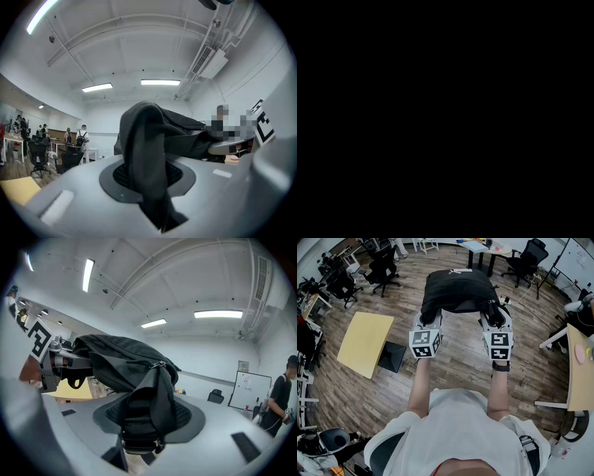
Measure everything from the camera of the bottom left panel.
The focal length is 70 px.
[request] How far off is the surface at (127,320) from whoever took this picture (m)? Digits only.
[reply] 3.65
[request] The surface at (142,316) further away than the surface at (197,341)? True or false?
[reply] true
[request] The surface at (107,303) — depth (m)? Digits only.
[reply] 2.65
